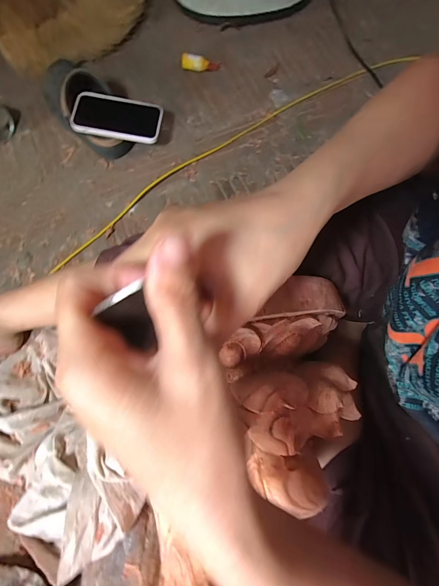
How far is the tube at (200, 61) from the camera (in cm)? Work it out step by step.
Edge pixels: (181, 60), (219, 67)
True span ≈ 8.1 cm
Span in pixels = √((219 - 181)² + (67 - 60)²) = 39 px
Focal length ≈ 290 px
Distance from the camera = focal length × true span / span in pixels = 290 × 8.1 / 39 = 60.2 cm
